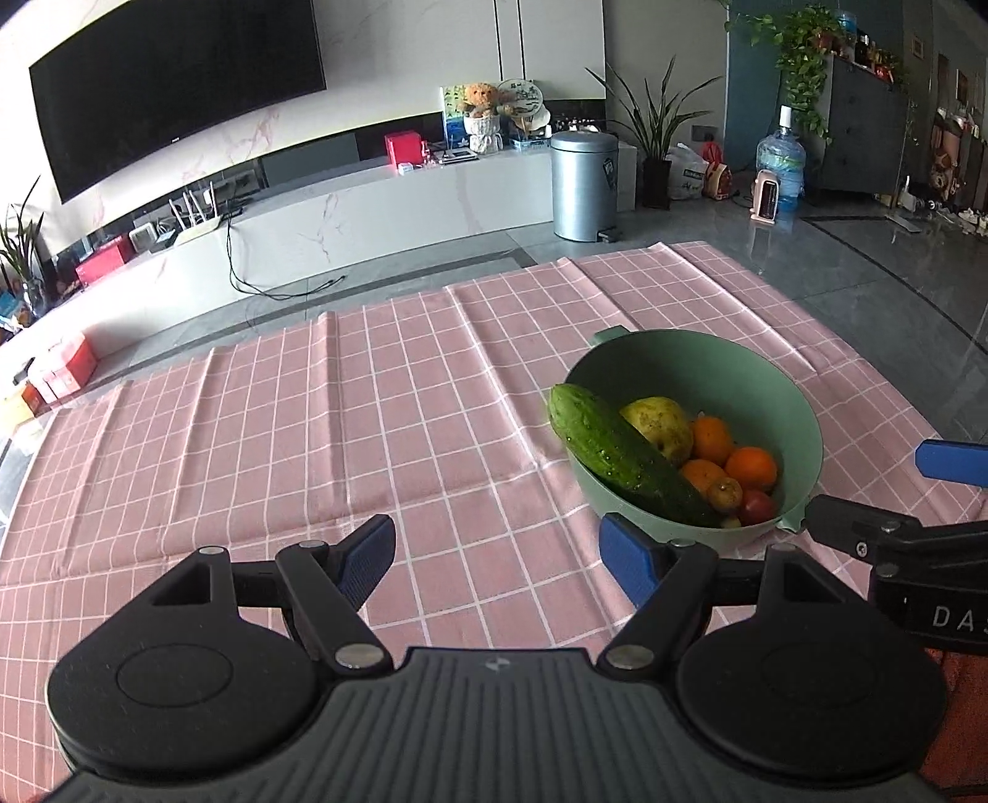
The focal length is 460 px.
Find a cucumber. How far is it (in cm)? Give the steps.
Position in the image: (588, 425)
Edges: (608, 485), (649, 442)
Apparent size = √((649 − 608)² + (485 − 442)²) = 59 px
True size ≈ 3.4 cm
Distance = focal length × true size ÷ apparent size = 460 × 3.4 ÷ 59 = 26.5 cm
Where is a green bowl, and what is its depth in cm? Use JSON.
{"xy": [711, 375], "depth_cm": 36.2}
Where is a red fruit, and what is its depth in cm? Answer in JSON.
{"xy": [759, 508], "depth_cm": 27.0}
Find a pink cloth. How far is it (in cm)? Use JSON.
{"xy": [406, 408], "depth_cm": 43.3}
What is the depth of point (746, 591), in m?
0.084
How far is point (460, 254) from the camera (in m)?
1.585
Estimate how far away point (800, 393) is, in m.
0.293
